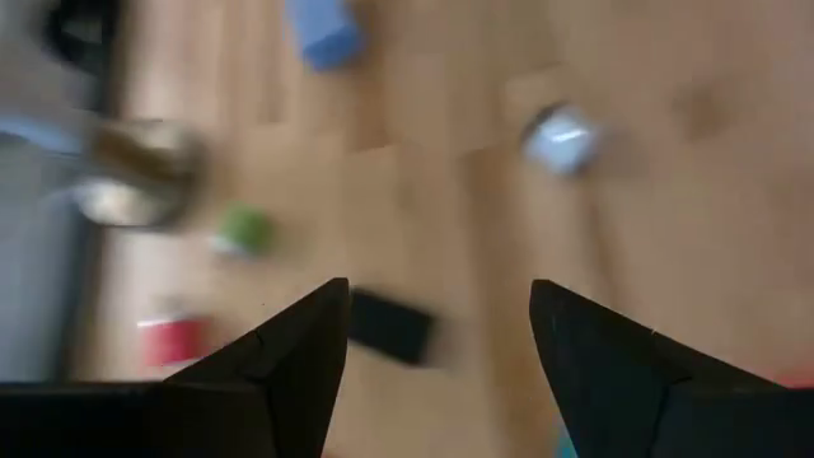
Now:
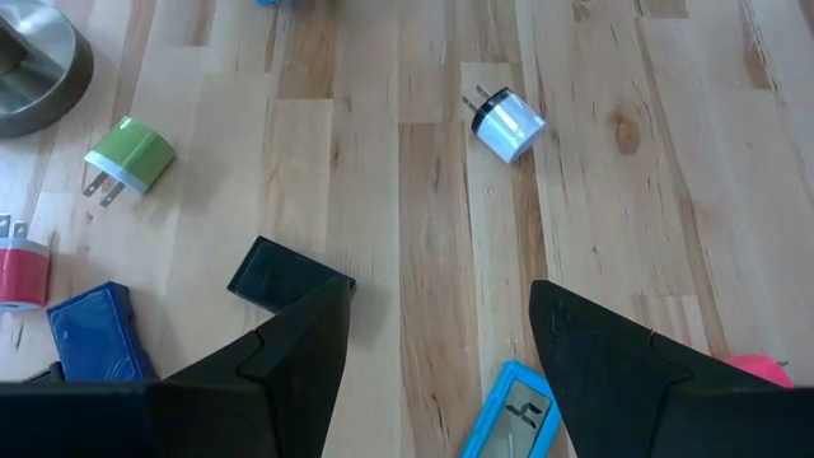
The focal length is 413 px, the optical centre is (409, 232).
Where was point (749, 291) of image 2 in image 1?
out of view
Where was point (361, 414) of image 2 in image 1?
[457, 432]
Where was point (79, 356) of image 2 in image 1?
hidden
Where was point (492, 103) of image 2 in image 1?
[541, 122]
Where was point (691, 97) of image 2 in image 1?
[778, 58]
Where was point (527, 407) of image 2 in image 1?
hidden
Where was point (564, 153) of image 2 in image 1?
[626, 155]
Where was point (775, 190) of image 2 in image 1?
out of view
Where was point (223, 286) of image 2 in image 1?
hidden
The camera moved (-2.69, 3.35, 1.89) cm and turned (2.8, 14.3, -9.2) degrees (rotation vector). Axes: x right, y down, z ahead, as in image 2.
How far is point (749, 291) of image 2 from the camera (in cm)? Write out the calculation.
Same point in image 1: out of view, so can't triangulate
Estimated depth ≈ 24.4 cm
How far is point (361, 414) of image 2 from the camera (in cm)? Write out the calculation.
Same point in image 1: (457, 432)
Lens distortion: small
Without the rotation = (457, 432) rotated by (-2.8, -14.3, 9.2) degrees = (318, 457)
Disparity in x = 318 - 361 = -43 px
Pixels from centre = 318 - 409 = -91 px
Depth = (focal length · move right - pixels from centre · move ahead) / disparity = (413 · (-2.69) - (-91) · 1.89) / (-43) = (-1110.97 - (-171.99)) / (-43) = -938.98 / (-43) = 21.8 cm
